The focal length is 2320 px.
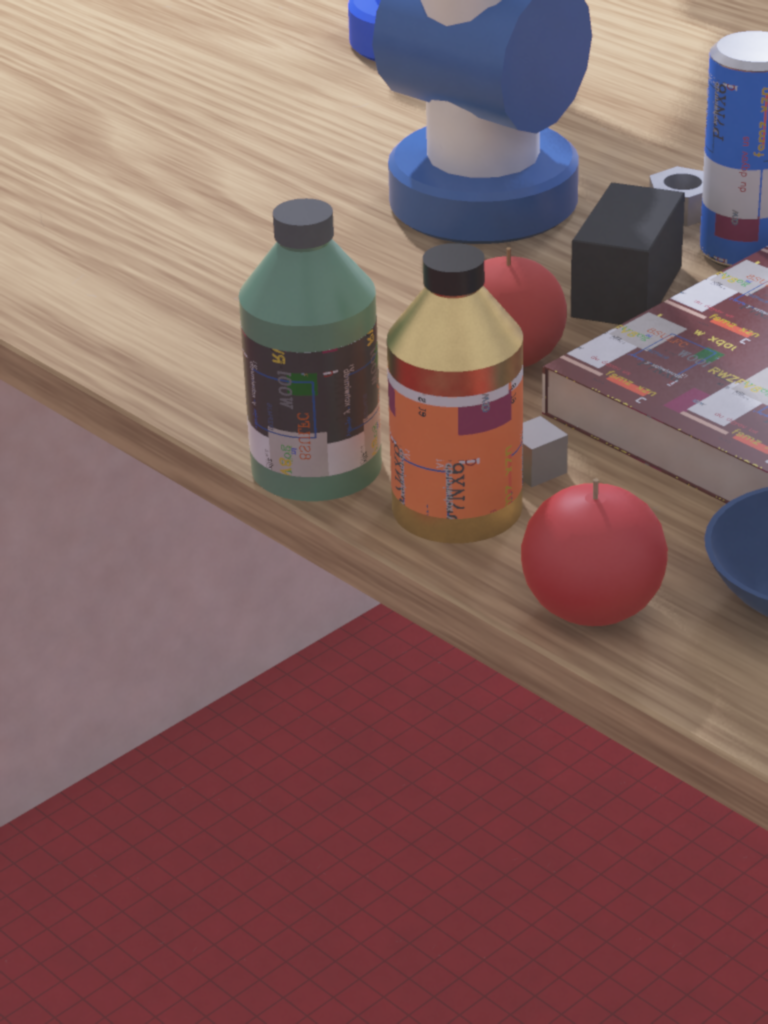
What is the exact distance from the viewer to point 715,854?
7.266 feet

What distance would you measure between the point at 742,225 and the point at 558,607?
389 millimetres

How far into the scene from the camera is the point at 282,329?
3.773 ft

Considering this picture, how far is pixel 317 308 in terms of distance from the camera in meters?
1.147

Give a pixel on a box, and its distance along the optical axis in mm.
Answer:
(626, 253), 1322 mm

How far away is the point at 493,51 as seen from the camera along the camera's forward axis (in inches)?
53.80

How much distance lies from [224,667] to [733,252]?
114.4 cm

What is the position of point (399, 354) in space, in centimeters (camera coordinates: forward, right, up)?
(112.5, 0.8, 7.6)

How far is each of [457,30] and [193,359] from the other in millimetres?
256

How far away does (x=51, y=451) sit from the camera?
6.990 ft

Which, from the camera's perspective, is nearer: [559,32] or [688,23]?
[559,32]

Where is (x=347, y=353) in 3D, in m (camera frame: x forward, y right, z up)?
(1.162, -0.018, 0.079)

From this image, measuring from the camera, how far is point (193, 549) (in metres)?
2.319

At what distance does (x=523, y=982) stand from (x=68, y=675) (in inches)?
21.15

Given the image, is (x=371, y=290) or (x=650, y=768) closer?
(x=371, y=290)

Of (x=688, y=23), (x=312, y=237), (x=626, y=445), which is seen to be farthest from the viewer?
(x=688, y=23)

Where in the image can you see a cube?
[543,451]

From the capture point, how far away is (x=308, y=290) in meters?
1.147

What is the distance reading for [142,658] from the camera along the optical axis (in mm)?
2329
